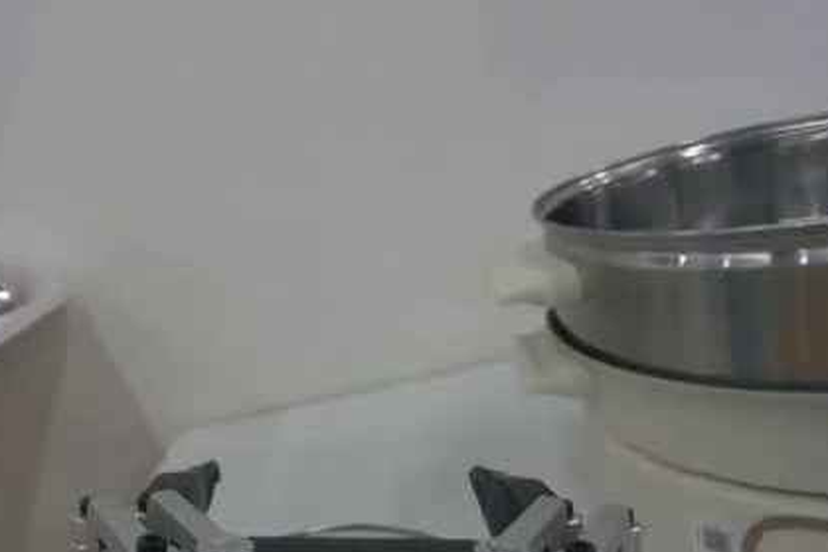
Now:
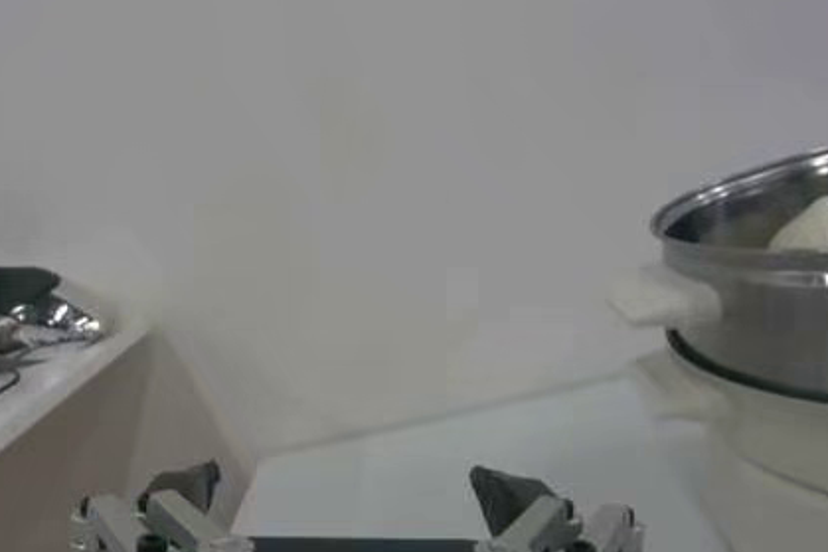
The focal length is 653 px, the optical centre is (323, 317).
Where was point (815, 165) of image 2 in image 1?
[687, 155]
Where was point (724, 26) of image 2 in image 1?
[632, 16]
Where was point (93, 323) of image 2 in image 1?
[2, 293]
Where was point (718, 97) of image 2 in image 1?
[625, 86]
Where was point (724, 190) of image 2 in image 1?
[605, 177]
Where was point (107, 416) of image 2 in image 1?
[21, 388]
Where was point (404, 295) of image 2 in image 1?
[320, 272]
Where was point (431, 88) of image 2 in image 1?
[349, 64]
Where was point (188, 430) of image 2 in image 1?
[104, 403]
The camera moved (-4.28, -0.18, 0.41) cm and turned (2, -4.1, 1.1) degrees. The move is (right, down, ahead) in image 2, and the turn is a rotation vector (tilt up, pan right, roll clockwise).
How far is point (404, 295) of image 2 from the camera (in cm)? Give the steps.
In image 1: (320, 272)
Lens distortion: small
Without the rotation = (320, 272) rotated by (-2, 4.1, -1.1) degrees = (366, 294)
Parallax in x = 366 - 404 = -38 px
Pixels from centre = 366 - 323 = 43 px
Depth = (focal length * move right - pixels from centre * move ahead) / parallax = (653 * (-4.28) - 43 * 0.41) / (-38) = (-2794.84 - 17.63) / (-38) = -2812.47 / (-38) = 74.0 cm
